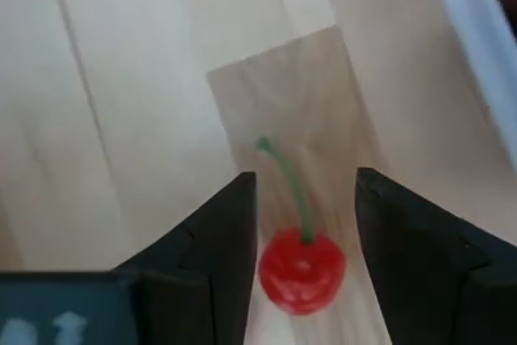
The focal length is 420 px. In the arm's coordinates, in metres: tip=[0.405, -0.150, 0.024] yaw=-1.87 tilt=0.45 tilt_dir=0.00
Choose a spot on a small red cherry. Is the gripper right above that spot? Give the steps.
Small red cherry: pixel (300, 268)
Going straight down, the gripper lands at: (308, 180)
Gap right in the image: about -0.001 m
Gap up in the image: about -0.022 m
Image right, in the arm's axes = (cos(yaw), sin(yaw)) = (cos(-1.87), sin(-1.87)) = (-0.295, -0.956)
Image up, in the arm's axes = (-sin(yaw), cos(yaw)) = (0.956, -0.295)
Move = gap right * image right + gap up * image up = -0.001 * (-0.295, -0.956) + (-0.022) * (0.956, -0.295) = (-0.021, 0.007) m
Target = tip + move = (0.405, -0.150) + (-0.021, 0.007) = (0.384, -0.143) m
Distance to move = sqrt((-0.021)^2 + 0.007^2) = 0.022 m
Lined up (within 0.02 m)? 0.022 >= 0.02, so no
